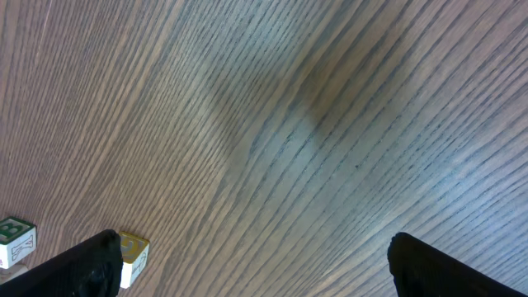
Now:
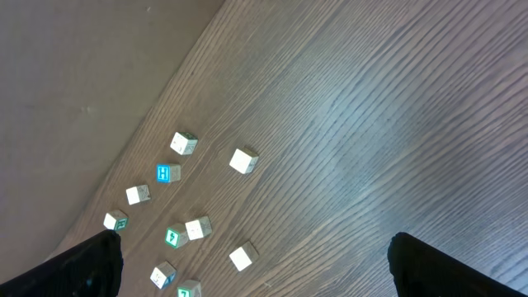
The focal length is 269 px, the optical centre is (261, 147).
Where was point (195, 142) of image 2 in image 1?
[32, 233]
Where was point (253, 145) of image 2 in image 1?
[134, 227]
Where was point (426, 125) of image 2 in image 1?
[423, 170]
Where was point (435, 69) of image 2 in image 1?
[438, 65]
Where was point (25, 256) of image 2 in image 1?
out of view
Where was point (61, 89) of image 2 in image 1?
out of view
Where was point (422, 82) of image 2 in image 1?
[415, 93]
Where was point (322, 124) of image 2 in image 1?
[241, 183]
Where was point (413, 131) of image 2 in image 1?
[402, 181]
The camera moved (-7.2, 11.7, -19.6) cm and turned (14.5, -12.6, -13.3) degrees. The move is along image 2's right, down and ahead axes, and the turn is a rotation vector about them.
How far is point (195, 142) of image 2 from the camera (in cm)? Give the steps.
Same point in image 1: (32, 233)
Lens distortion: small
Without the rotation = (32, 233) rotated by (-14.5, 12.6, 13.3) degrees = (86, 247)
Parallax in x = 86 − 195 = -109 px
Pixels from centre = 86 − 261 = -175 px
Depth = (focal length × move right − pixels from centre × move ahead) / parallax = (269 × (-7.2) − (-175) × (-19.6)) / (-109) = (-1936.8 − 3430) / (-109) = -5366.8 / (-109) = 49.2 cm
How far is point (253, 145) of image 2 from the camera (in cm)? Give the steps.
Same point in image 1: (134, 227)
Lens distortion: small
Without the rotation = (134, 227) rotated by (-14.5, 12.6, 13.3) degrees = (169, 271)
Parallax in y = 271 − 145 = 126 px
Pixels from centre = 271 − 147 = 124 px
Depth = (focal length × move down − pixels from centre × move ahead) / parallax = (269 × 11.7 − 124 × (-19.6)) / 126 = (3147.3 − (-2430.4)) / 126 = 5577.7 / 126 = 44.3 cm
